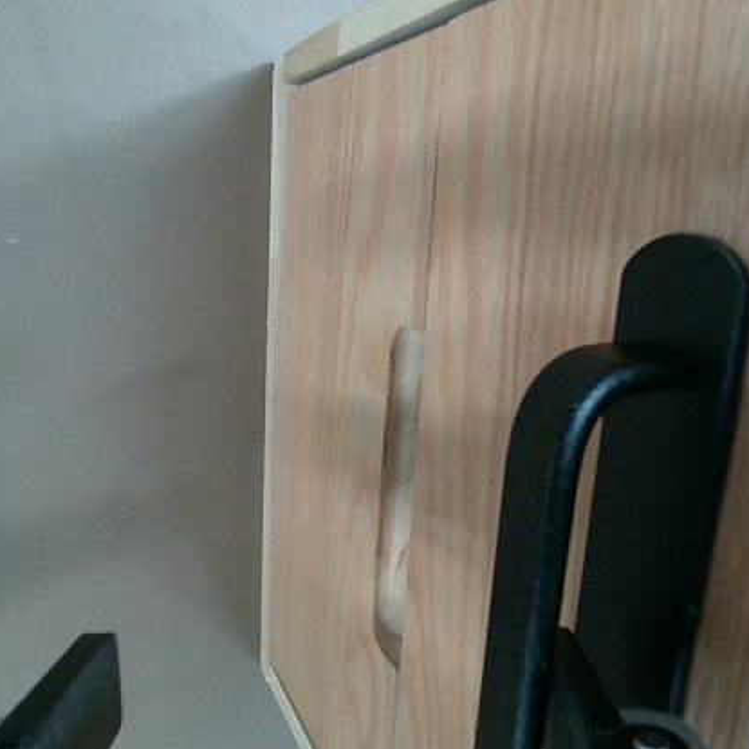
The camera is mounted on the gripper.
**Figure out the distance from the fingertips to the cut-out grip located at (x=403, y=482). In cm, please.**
8.5cm

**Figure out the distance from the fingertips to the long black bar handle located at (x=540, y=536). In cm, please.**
6.3cm

